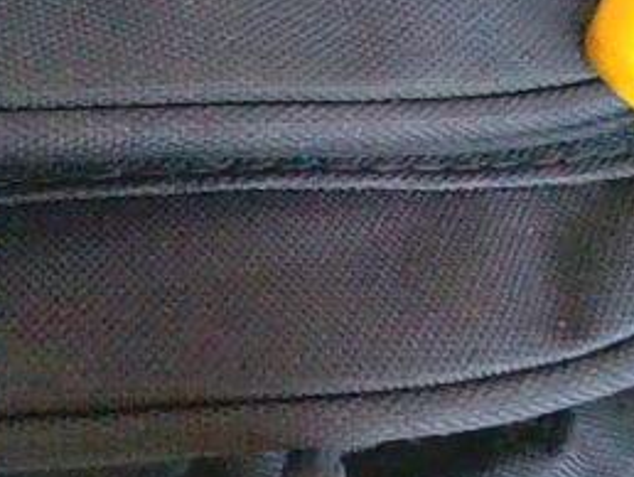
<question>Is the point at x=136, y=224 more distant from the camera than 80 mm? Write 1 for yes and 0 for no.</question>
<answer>1</answer>
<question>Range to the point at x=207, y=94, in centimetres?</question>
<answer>10.6 cm</answer>
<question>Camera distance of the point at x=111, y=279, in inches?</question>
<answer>4.0 in</answer>
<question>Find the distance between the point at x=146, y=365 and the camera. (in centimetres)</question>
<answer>10.0 cm</answer>
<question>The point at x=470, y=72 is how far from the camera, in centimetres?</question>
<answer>11.1 cm</answer>
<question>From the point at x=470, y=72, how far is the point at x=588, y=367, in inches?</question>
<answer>1.4 in</answer>
